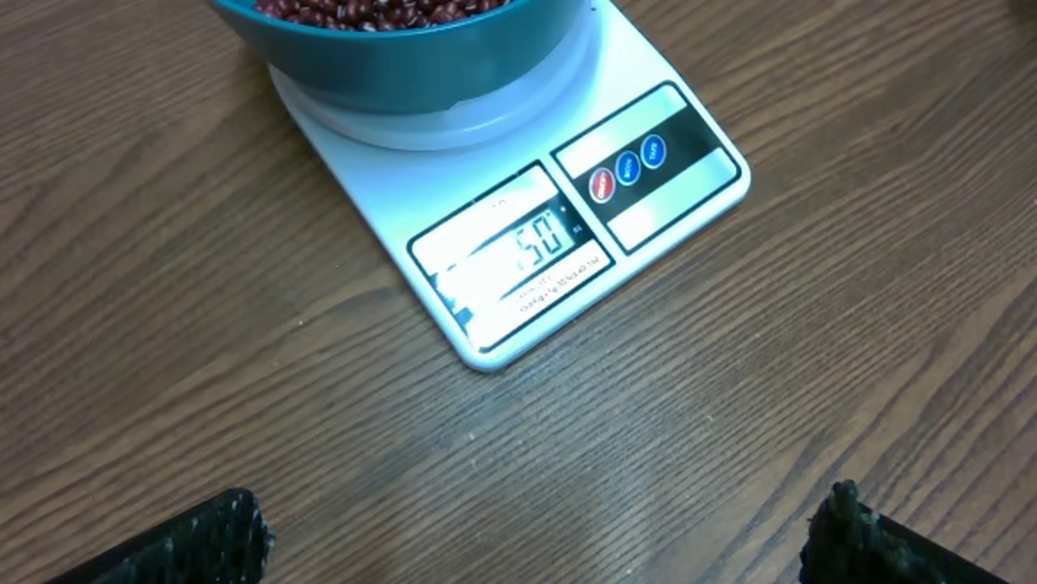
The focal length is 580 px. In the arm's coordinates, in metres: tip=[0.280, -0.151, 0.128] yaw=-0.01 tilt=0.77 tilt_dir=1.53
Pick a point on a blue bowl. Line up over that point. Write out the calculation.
Blue bowl: at (397, 71)
Where the gripper would land: (534, 513)
Error right in the picture ≈ -0.046 m
Error up in the picture ≈ 0.135 m
Picture right, in the arm's axes = (cos(yaw), sin(yaw)) = (cos(-0.01), sin(-0.01)) = (1.000, -0.010)
Picture up, in the arm's axes = (-sin(yaw), cos(yaw)) = (0.010, 1.000)
Move = error right * picture right + error up * picture up = -0.046 * (1.000, -0.010) + 0.135 * (0.010, 1.000) = (-0.045, 0.135) m
New position = tip + move = (0.280, -0.151) + (-0.045, 0.135) = (0.235, -0.016) m
Length of the move = sqrt((-0.045)^2 + 0.135^2) = 0.142 m
Lined up before the move (within 0.02 m)? 0.142 >= 0.02, so no
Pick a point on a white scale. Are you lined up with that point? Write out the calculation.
White scale: at (528, 192)
Where the gripper would land: (534, 513)
Error right in the picture ≈ -0.004 m
Error up in the picture ≈ 0.129 m
Picture right, in the arm's axes = (cos(yaw), sin(yaw)) = (cos(-0.01), sin(-0.01)) = (1.000, -0.010)
Picture up, in the arm's axes = (-sin(yaw), cos(yaw)) = (0.010, 1.000)
Move = error right * picture right + error up * picture up = -0.004 * (1.000, -0.010) + 0.129 * (0.010, 1.000) = (-0.003, 0.129) m
New position = tip + move = (0.280, -0.151) + (-0.003, 0.129) = (0.277, -0.022) m
Length of the move = sqrt((-0.003)^2 + 0.129^2) = 0.129 m
Lined up (within 0.02 m)? 0.129 >= 0.02, so no
